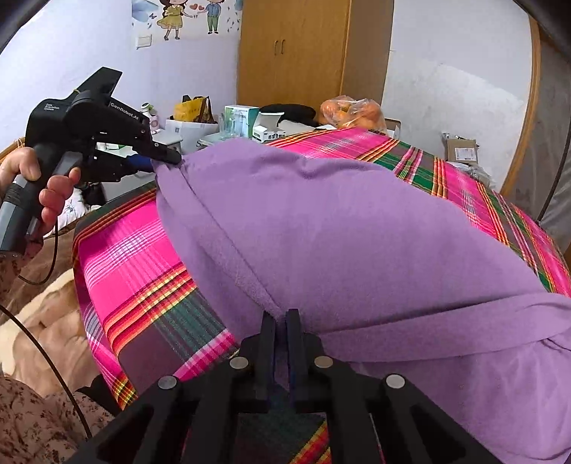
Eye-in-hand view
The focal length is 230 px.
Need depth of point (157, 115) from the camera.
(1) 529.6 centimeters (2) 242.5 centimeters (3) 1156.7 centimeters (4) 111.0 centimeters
(4) 111.0 centimeters
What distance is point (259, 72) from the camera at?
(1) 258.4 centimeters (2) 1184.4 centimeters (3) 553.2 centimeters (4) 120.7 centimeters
(4) 120.7 centimeters
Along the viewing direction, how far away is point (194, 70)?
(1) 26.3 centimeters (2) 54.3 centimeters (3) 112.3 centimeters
(3) 112.3 centimeters
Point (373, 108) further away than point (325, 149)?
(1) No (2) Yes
(2) Yes
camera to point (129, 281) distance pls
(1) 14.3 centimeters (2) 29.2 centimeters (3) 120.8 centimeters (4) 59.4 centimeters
(1) 14.3 centimeters
